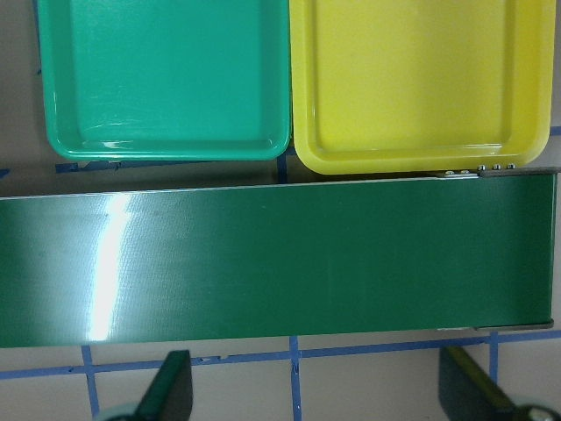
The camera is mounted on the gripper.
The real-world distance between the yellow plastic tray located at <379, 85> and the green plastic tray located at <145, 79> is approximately 250 mm.
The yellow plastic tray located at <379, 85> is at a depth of 437 mm.
